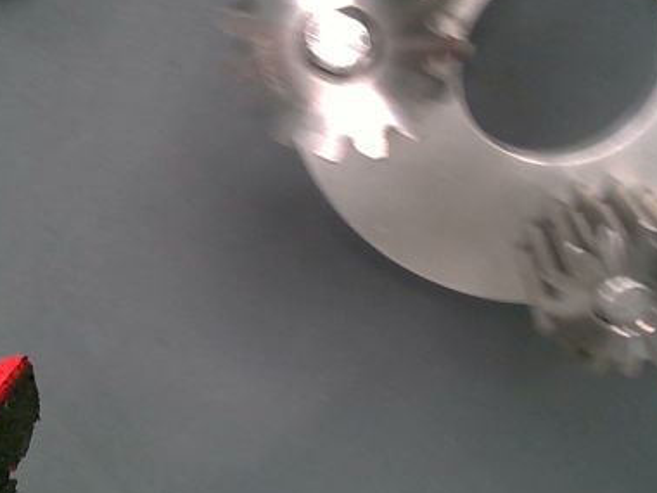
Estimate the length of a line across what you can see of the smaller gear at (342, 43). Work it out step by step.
Physical size ≈ 4.2 cm
Edges: (250, 47), (464, 40)
Size in pixels = √((464 - 250)² + (47 - 40)²) = 214 px
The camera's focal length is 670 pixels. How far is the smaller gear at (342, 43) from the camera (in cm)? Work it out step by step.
Distance = focal length × physical size / size in pixels = 670 × 4.2 / 214 = 13.1 cm
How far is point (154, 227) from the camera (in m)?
0.200
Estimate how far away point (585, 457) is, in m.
0.224
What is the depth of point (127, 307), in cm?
21.5
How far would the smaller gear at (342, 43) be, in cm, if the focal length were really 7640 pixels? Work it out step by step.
Distance = focal length × physical size / size in pixels = 7640 × 4.2 / 214 = 149.9 cm
